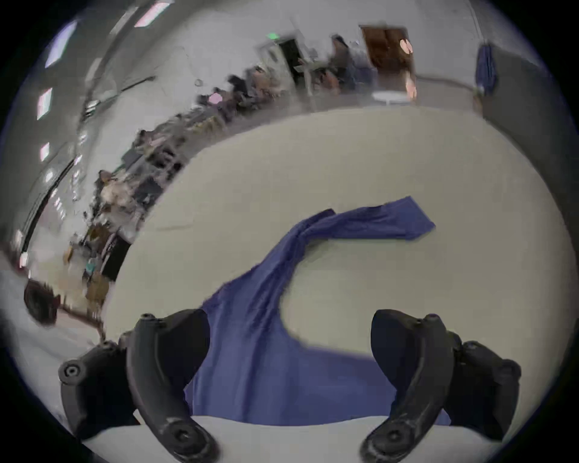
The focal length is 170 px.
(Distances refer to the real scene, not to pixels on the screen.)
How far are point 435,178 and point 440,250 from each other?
20.3 cm

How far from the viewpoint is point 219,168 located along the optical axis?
70.5 cm

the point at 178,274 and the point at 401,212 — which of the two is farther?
the point at 178,274

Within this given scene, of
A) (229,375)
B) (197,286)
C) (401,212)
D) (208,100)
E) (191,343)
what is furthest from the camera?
(208,100)

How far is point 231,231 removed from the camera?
1.362 ft

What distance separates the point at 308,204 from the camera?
38.3 cm

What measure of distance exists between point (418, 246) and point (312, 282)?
0.20m

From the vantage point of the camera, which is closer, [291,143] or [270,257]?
[270,257]

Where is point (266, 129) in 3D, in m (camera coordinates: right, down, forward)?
(-0.127, -0.571, 0.843)

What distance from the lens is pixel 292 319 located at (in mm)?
247

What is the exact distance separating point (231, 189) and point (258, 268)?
0.34 m

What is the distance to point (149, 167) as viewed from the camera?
109.3cm

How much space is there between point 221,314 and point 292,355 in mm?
151

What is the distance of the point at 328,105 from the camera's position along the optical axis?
2382 millimetres

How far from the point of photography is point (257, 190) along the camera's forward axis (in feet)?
1.58

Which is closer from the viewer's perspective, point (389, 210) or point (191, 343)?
point (191, 343)

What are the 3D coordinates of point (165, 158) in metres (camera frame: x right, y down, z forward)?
(-1.259, -0.744, 1.339)

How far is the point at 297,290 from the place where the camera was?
27.4cm

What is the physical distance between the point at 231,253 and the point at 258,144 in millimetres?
573

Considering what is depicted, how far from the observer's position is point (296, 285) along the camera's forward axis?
0.28 metres

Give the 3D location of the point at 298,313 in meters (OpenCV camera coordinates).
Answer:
(0.014, 0.130, 0.250)

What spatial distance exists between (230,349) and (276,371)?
90mm

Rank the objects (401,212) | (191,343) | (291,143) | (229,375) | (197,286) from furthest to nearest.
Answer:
(291,143) > (197,286) > (401,212) > (229,375) > (191,343)
